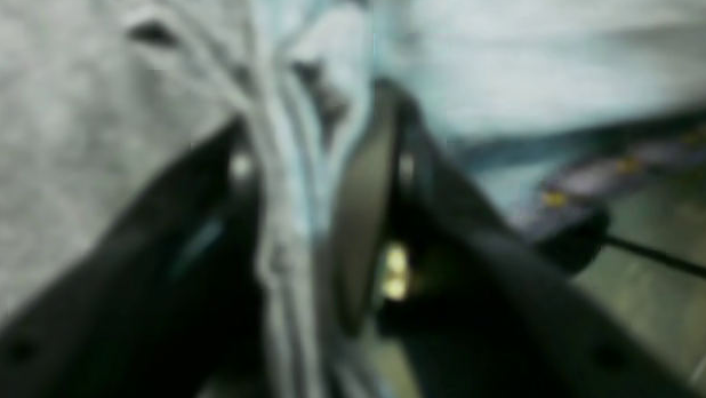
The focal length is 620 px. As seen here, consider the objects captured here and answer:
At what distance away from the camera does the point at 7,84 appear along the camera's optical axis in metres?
0.15

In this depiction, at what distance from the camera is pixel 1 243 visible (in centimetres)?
15.7

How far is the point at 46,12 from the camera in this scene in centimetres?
14.7

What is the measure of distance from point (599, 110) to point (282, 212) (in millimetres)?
155

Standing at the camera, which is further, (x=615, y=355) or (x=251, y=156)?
(x=251, y=156)

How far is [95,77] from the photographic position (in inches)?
5.83

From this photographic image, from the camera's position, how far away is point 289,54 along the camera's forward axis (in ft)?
0.33

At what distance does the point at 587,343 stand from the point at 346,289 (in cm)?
4.1

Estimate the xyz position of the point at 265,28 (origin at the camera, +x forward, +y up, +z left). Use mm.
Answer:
(98, 28, 14)

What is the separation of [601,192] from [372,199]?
163mm

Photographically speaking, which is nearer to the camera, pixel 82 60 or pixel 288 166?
pixel 288 166

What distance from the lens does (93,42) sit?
0.15 meters

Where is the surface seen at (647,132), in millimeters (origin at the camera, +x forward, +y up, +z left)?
(235, 25, -108)

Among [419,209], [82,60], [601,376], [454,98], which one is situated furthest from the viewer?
[454,98]

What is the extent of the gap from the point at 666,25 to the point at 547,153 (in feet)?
0.21

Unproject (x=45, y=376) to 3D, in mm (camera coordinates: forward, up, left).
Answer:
(61, -18, 31)

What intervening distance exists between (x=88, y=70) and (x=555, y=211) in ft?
0.54

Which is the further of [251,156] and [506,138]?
[506,138]

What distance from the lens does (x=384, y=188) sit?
0.10 m

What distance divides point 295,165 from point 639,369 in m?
0.05

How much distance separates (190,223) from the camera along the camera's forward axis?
8.6 centimetres

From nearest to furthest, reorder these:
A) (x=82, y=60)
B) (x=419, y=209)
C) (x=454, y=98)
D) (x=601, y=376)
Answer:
(x=601, y=376) → (x=419, y=209) → (x=82, y=60) → (x=454, y=98)

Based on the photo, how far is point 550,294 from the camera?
75mm
